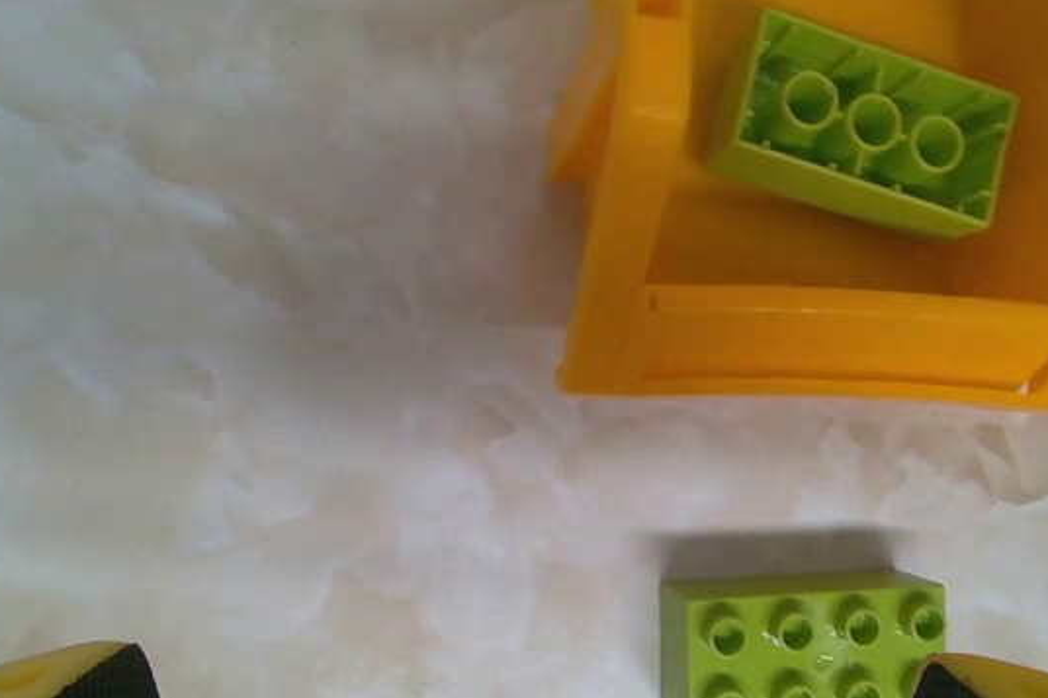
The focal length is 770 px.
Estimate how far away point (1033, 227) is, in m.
0.17
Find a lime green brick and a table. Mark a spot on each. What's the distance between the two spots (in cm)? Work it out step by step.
Lime green brick: at (804, 652), depth ≈ 16.9 cm
Table: at (204, 325), depth ≈ 17.3 cm
Offset across the image ≈ 15.2 cm
Depth offset = 17.3 − 16.9 = 0.4 cm
Straight-line distance = √(offset across the image² + depth offset²) = √(15.2² + 0.4²) = 15.2 cm
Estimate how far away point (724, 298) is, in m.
0.14
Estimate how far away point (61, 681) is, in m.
0.08
